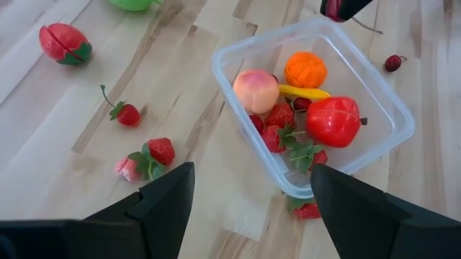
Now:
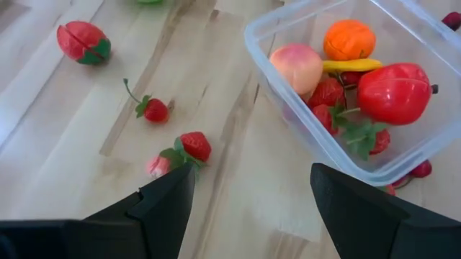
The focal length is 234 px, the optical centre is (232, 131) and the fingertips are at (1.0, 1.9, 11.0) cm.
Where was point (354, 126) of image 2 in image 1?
[299, 146]
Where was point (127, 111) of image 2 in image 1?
[101, 113]
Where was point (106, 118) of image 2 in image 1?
[81, 117]
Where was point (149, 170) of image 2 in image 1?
[117, 169]
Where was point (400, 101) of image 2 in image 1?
[337, 129]
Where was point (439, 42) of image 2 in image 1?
[374, 84]
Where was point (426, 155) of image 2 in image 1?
[351, 171]
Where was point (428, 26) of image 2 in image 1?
[367, 71]
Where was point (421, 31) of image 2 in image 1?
[362, 73]
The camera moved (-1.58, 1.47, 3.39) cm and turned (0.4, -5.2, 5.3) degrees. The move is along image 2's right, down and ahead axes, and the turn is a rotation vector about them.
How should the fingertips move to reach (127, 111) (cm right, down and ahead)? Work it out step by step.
In image 1: (101, 113)
Lens distortion: small
With the camera's turn undone = (101, 113) rotated by (-0.4, 5.2, -5.3) degrees = (127, 126)
Parallax in y = 126 - 111 = 15 px
Pixels from centre = 126 - 131 = -5 px
Depth = (focal length * move down - pixels from centre * move ahead) / parallax = (234 * 1.47 - (-5) * 3.39) / 15 = (343.98 - (-16.95)) / 15 = 360.93 / 15 = 24.1 cm
Right of the camera = (x - centre x) * depth / focal length = (127 - 232) * 24.1 / 234 = -10.8 cm
Down from the camera = (y - centre y) * depth / focal length = (111 - 131) * 24.1 / 234 = -2.1 cm
Offset = (right, down, depth) - fingertips = (-10.8, -2.1, 24.1) - (1.0, 1.9, 11.0) = (-11.8, -4.0, 13.1) cm
Is that point where the fingertips would close? no
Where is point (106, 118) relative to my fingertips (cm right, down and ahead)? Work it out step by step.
In image 1: (81, 117)
Lens distortion: small
With the camera's turn undone = (81, 117) rotated by (-0.4, 5.2, -5.3) degrees = (109, 132)
Parallax in y = 132 - 118 = 14 px
Pixels from centre = 132 - 131 = 1 px
Depth = (focal length * move down - pixels from centre * move ahead) / parallax = (234 * 1.47 - 1 * 3.39) / 14 = (343.98 - 3.39) / 14 = 340.59 / 14 = 24.3 cm
Right of the camera = (x - centre x) * depth / focal length = (106 - 232) * 24.3 / 234 = -13.1 cm
Down from the camera = (y - centre y) * depth / focal length = (118 - 131) * 24.3 / 234 = -1.4 cm
Offset = (right, down, depth) - fingertips = (-13.1, -1.4, 24.3) - (1.0, 1.9, 11.0) = (-14.1, -3.3, 13.3) cm
Is that point where the fingertips would close? no
